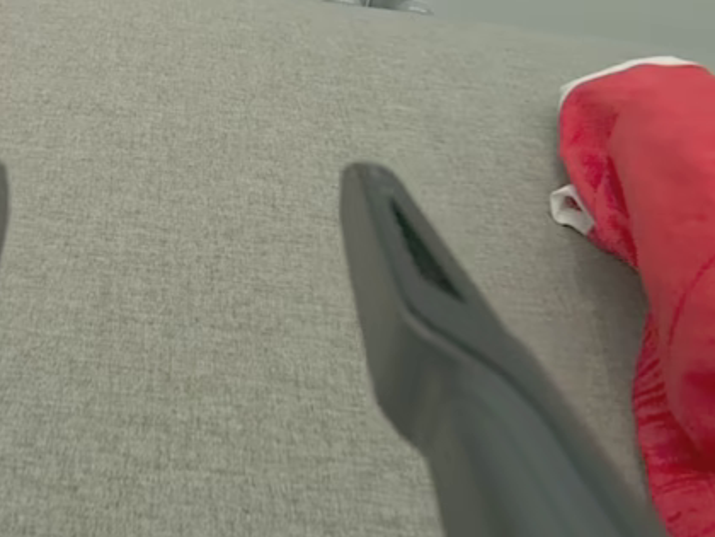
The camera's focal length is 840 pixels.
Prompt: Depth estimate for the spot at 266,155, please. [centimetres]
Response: About 30.8 cm.

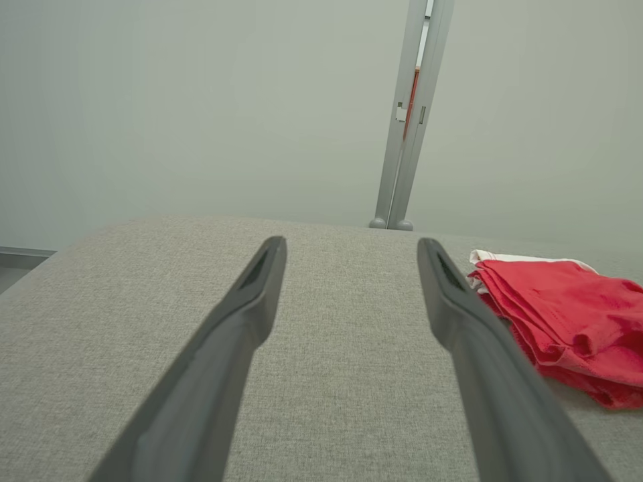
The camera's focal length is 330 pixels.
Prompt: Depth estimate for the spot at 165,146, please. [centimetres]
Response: About 71.9 cm.

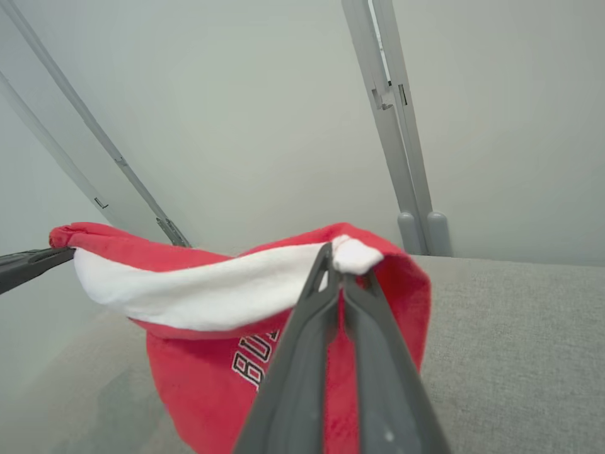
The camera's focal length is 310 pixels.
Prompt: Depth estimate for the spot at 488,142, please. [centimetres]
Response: About 48.5 cm.

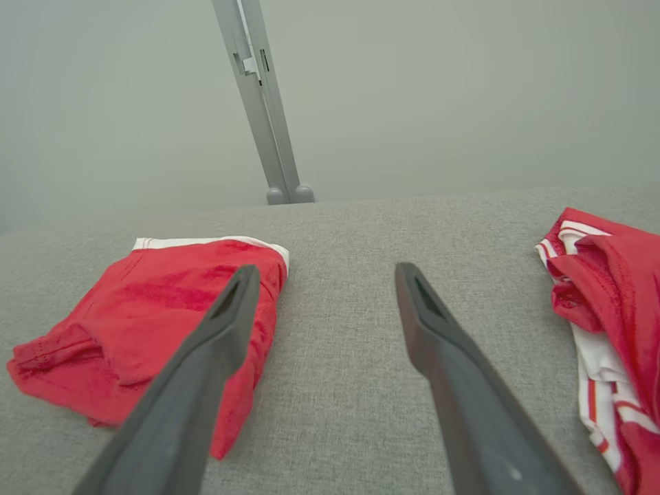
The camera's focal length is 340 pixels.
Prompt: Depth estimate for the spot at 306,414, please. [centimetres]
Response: About 20.1 cm.

